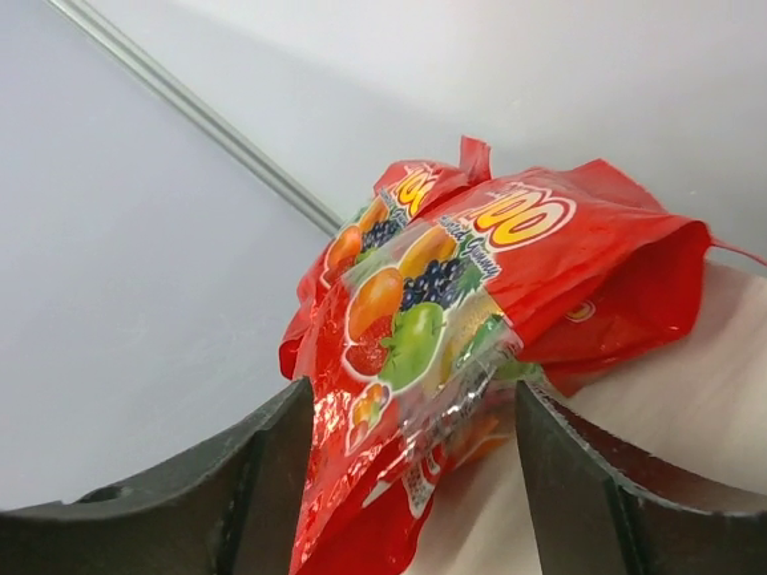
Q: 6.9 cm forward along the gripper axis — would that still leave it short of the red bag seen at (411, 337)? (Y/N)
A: N
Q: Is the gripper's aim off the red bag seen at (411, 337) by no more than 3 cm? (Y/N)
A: Y
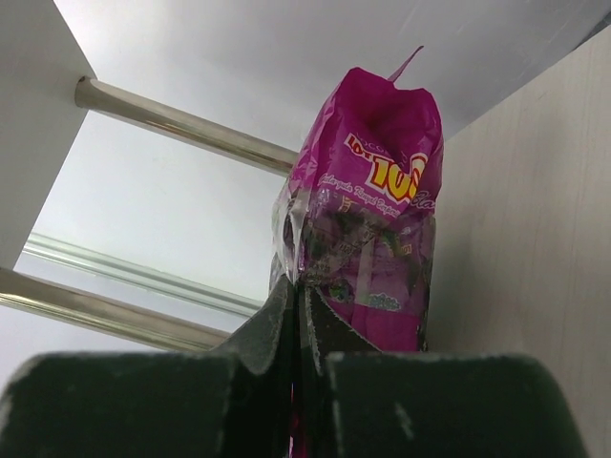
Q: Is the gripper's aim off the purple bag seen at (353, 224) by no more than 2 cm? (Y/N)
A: N
